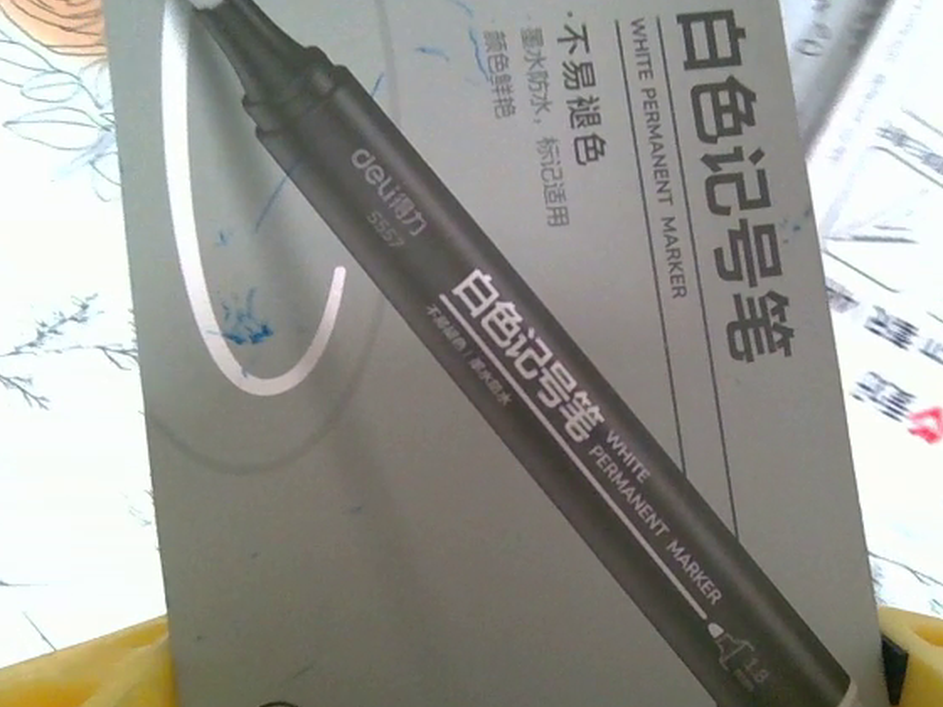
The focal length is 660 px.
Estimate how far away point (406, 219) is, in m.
0.077
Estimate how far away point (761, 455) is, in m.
0.079
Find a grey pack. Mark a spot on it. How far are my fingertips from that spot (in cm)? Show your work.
Where the fingertips would meet: at (547, 636), depth ≈ 9.4 cm
Grey pack: at (413, 581), depth ≈ 7.6 cm
Ahead = object depth - fingertip depth = 7.6 - 9.4 = -1.8 cm
Right of the fingertips ≈ -1.6 cm
Down from the fingertips ≈ -1.3 cm
Straight-line distance = sqrt(ahead^2 + right^2 + down^2) = sqrt((-1.8)^2 + (-1.6)^2 + (-1.3)^2) = 2.7 cm
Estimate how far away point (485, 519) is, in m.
0.077
